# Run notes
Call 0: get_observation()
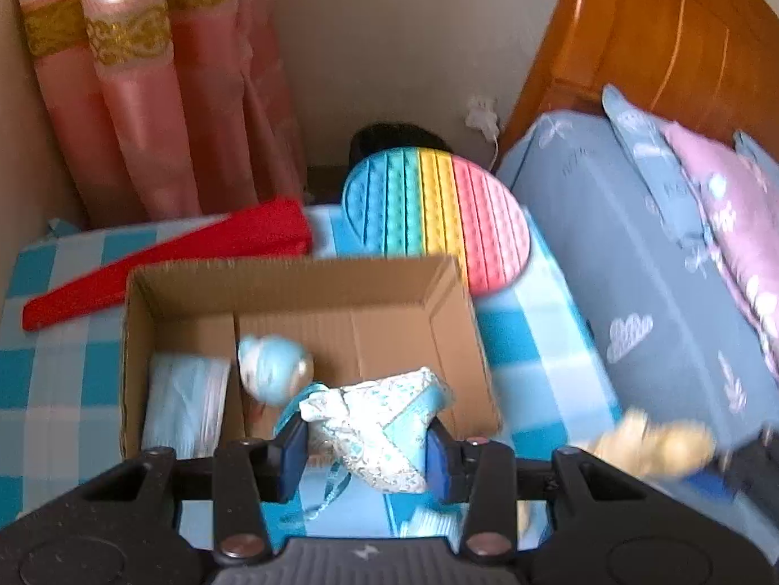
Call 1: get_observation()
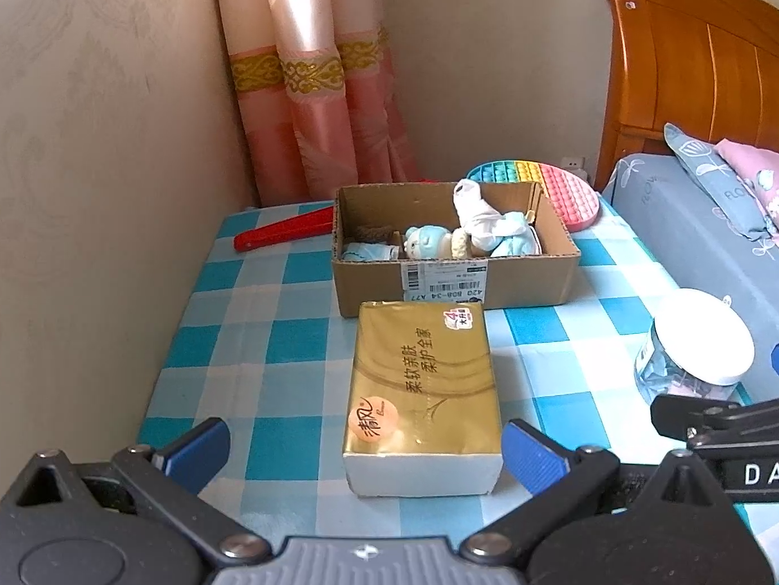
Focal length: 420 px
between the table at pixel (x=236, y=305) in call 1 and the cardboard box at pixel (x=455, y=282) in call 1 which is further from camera That's the table.
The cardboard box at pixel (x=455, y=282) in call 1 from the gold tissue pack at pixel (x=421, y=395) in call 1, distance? Close to 14.1 centimeters.
